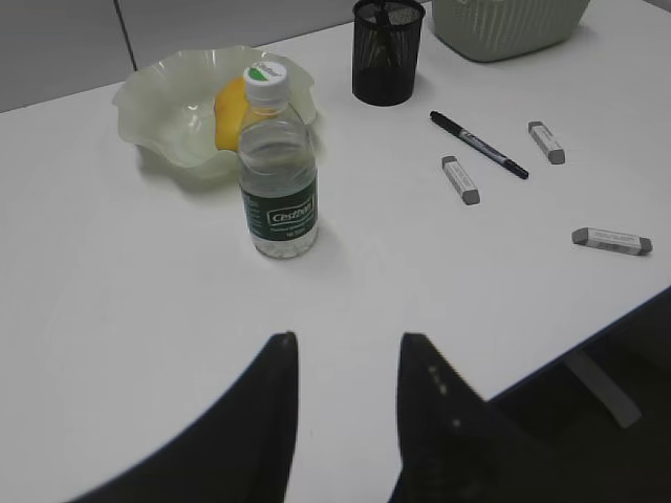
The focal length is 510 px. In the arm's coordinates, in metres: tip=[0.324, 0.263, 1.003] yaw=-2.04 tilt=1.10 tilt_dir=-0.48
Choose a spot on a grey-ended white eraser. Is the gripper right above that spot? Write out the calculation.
Grey-ended white eraser: at (594, 238)
Where the gripper would land: below the image
Gap right in the image ~ 0.228 m
Gap up in the image ~ 0.250 m
Image right, in the arm's axes = (cos(yaw), sin(yaw)) = (cos(-2.04), sin(-2.04)) = (-0.452, -0.892)
Image up, in the arm's axes = (-sin(yaw), cos(yaw)) = (0.892, -0.452)
Move = gap right * image right + gap up * image up = 0.228 * (-0.452, -0.892) + 0.250 * (0.892, -0.452) = (0.120, -0.316) m
New position = tip + move = (0.324, 0.263) + (0.120, -0.316) = (0.444, -0.053) m
Length of the move = sqrt(0.120**2 + (-0.316)**2) = 0.338 m
Lined up (within 0.02 m)? 0.338 >= 0.02, so no
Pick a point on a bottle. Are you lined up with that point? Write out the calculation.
Bottle: at (278, 170)
Where the gripper would land: below the image
Gap right in the image ~ -0.044 m
Gap up in the image ~ 0.238 m
Image right, in the arm's axes = (cos(yaw), sin(yaw)) = (cos(-2.04), sin(-2.04)) = (-0.452, -0.892)
Image up, in the arm's axes = (-sin(yaw), cos(yaw)) = (0.892, -0.452)
Move = gap right * image right + gap up * image up = -0.044 * (-0.452, -0.892) + 0.238 * (0.892, -0.452) = (0.232, -0.068) m
New position = tip + move = (0.324, 0.263) + (0.232, -0.068) = (0.556, 0.195) m
Length of the move = sqrt(0.232**2 + (-0.068)**2) = 0.242 m
Lined up (within 0.02 m)? 0.242 >= 0.02, so no
